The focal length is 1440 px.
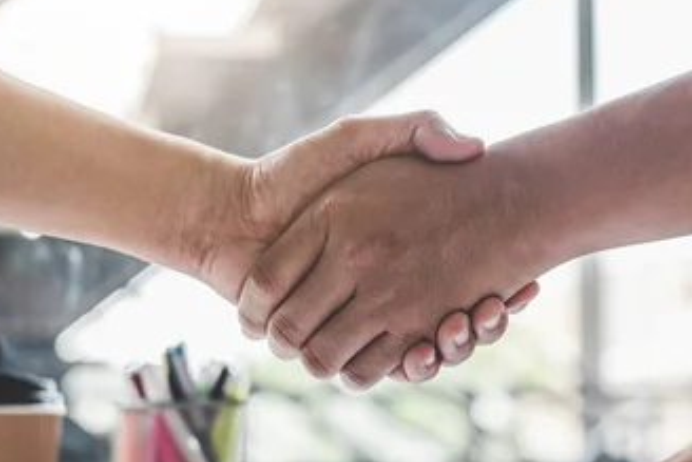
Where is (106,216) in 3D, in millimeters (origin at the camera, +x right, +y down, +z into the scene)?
(-227, -14, 1372)

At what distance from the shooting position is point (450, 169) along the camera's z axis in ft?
4.19

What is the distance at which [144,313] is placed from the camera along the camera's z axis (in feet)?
13.0

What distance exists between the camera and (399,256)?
1.31 metres

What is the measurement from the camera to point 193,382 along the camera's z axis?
50.8 inches

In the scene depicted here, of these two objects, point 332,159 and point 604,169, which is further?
point 332,159

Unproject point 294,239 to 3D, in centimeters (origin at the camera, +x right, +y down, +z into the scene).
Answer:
(-5, 1, 136)

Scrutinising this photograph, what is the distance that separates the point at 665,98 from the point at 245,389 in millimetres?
471

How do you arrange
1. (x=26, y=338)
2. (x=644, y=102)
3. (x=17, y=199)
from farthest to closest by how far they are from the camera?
(x=26, y=338) → (x=17, y=199) → (x=644, y=102)

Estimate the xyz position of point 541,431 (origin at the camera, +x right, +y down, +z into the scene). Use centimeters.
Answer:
(65, 67, 478)

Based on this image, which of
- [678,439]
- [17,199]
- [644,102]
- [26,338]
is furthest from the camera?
[678,439]

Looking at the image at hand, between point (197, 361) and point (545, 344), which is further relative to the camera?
point (545, 344)

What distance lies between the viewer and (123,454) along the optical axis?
50.1 inches

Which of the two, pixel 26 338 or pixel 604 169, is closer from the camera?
pixel 604 169

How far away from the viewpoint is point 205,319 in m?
3.81

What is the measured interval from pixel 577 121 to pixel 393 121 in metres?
0.24

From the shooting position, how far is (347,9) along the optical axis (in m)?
3.97

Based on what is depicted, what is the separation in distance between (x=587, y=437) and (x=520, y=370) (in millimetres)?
447

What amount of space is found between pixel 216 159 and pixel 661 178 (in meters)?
0.50

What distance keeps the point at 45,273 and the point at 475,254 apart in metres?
2.72

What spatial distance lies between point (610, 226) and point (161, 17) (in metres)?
2.90

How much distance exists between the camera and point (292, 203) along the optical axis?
1.37m

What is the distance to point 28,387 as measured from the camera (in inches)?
48.5
